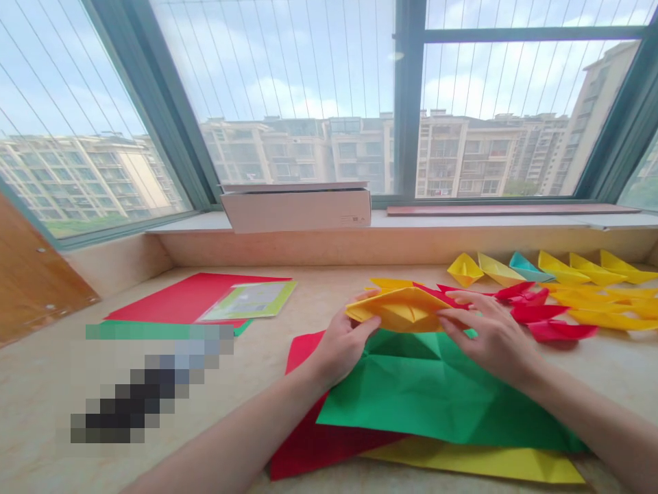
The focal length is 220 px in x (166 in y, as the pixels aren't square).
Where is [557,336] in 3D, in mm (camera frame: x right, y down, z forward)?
(387, 206, 295)

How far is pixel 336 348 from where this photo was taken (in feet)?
0.85

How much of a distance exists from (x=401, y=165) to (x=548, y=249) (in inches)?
23.57

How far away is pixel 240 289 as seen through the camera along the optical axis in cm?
62.4

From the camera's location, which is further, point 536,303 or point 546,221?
point 546,221

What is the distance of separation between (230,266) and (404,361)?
0.64m

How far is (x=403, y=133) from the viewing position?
0.67 metres

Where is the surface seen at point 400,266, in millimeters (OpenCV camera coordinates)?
(222, 81, 638)

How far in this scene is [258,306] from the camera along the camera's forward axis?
0.53 m

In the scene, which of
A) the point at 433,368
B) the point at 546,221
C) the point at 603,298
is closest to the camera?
the point at 433,368

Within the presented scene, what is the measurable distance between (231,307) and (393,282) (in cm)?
36.5

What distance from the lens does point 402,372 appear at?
278 mm

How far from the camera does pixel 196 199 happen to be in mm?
945

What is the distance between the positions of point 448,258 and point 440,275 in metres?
0.10

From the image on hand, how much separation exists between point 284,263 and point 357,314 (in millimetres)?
469

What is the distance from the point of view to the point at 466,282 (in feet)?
1.55

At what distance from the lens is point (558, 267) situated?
17.67 inches

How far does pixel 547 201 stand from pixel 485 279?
0.57 meters

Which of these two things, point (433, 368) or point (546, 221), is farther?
point (546, 221)

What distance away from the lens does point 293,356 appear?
0.36 metres

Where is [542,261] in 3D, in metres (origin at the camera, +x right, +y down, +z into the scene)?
(0.592, 0.055, 0.486)

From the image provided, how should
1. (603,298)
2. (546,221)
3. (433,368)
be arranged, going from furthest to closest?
(546,221) > (603,298) > (433,368)
